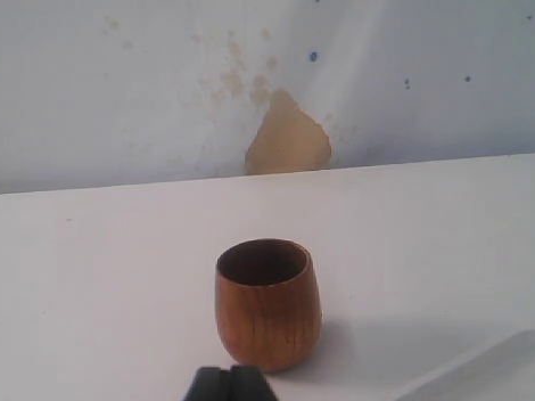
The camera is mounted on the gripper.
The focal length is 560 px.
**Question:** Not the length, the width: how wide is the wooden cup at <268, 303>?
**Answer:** Roughly 7.1 cm.

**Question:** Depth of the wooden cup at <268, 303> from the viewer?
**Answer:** Roughly 35.9 cm.

